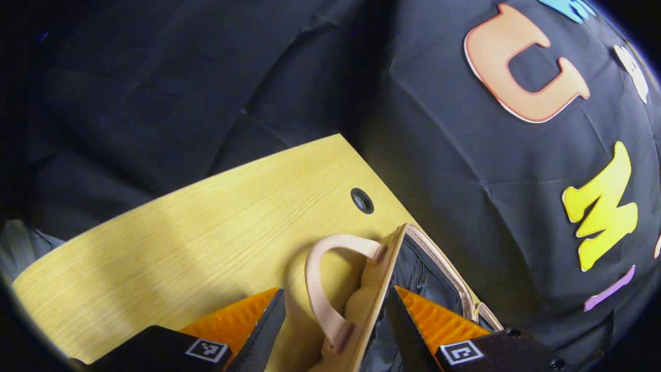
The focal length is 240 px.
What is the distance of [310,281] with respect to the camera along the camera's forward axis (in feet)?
0.54

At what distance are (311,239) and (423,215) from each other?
33.7 cm

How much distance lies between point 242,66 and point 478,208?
611 mm

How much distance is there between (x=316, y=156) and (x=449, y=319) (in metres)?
0.32

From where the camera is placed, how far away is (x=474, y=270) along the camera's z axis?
1.585ft

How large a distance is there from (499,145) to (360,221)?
13.20 inches

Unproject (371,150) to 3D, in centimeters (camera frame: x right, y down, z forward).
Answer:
(8.7, -8.6, 48.8)

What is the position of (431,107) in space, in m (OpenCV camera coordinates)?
(0.195, -0.177, 0.402)

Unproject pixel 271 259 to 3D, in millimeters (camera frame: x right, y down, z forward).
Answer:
(-54, 75, 194)

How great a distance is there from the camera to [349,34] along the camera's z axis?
0.40 m

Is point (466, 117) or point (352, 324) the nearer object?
point (352, 324)

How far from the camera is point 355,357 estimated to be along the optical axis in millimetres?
105

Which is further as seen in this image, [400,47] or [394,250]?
[400,47]

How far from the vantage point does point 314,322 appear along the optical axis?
0.18 m

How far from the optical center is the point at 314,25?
1.269 ft

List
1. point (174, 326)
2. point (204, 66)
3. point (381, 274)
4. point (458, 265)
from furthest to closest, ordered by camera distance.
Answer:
point (458, 265) → point (204, 66) → point (381, 274) → point (174, 326)

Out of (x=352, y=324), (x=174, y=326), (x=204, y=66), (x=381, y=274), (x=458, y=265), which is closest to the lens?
(x=174, y=326)

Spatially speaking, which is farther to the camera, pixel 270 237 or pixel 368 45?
pixel 368 45

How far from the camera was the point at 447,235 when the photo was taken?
484mm

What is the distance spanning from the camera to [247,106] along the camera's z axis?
52.6 cm

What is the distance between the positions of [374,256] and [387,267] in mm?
44

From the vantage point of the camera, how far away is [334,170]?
37.5cm

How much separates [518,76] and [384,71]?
29.0cm
